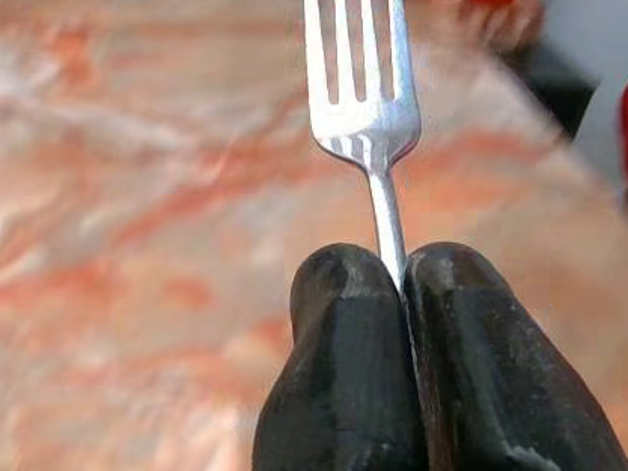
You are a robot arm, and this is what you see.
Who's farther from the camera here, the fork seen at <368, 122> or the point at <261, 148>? point at <261, 148>
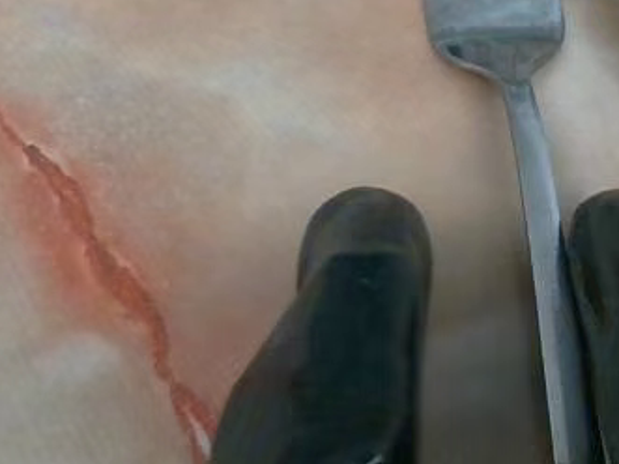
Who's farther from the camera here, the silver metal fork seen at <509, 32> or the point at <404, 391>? silver metal fork seen at <509, 32>
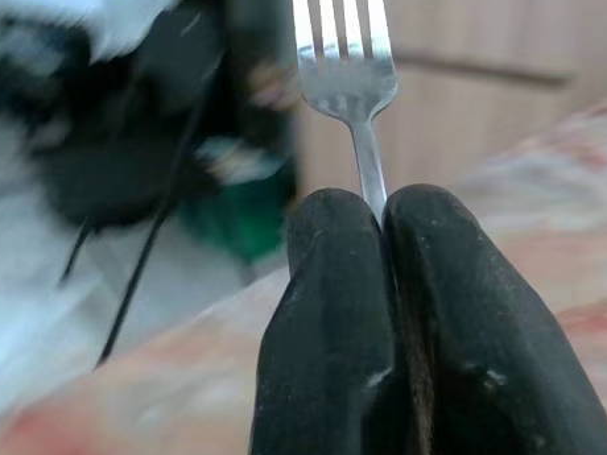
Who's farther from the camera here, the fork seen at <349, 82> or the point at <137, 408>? point at <137, 408>
